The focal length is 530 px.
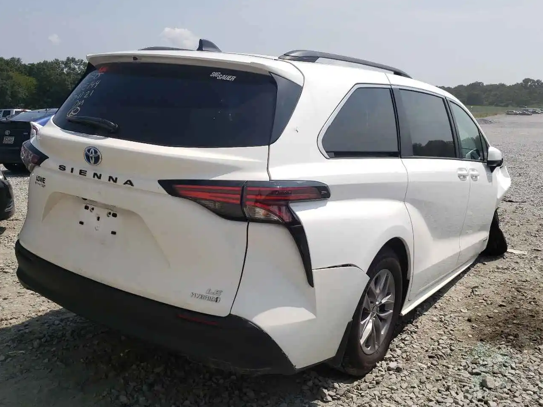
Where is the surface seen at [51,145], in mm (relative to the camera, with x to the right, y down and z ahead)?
(-1207, -320, 2926)

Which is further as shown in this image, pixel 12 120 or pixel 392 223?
pixel 12 120

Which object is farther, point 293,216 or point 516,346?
point 516,346

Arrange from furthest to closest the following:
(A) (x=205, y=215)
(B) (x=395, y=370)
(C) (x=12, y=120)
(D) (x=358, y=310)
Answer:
(C) (x=12, y=120)
(B) (x=395, y=370)
(D) (x=358, y=310)
(A) (x=205, y=215)

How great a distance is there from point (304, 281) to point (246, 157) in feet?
2.16

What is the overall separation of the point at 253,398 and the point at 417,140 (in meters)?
2.08

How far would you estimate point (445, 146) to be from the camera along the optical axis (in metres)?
4.23

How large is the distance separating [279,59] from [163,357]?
6.53 ft

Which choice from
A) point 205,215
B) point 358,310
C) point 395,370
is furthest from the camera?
point 395,370

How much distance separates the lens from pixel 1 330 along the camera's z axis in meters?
3.78

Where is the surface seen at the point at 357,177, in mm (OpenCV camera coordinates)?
(478, -147, 2917)

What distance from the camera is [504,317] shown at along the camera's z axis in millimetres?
4366

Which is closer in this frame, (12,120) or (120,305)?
(120,305)

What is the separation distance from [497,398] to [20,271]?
2.98m

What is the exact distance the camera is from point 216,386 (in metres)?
3.12

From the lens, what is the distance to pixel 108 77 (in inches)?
119

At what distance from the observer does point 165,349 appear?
2.60m

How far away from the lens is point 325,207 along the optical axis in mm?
2652

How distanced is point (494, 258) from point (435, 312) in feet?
6.67

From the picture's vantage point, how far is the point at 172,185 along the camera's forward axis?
2.45m

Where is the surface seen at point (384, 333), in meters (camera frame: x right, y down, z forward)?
(0.75, 0.85, 3.46)

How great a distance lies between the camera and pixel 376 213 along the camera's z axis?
3.02 m

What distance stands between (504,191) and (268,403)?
160 inches
